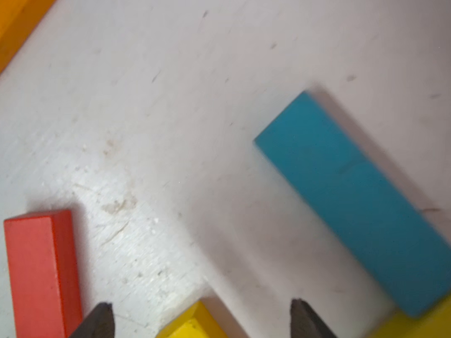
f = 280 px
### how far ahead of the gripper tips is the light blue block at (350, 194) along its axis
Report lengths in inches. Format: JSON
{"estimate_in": 1.3}

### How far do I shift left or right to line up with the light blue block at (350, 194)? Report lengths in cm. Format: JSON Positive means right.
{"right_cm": 5.7}

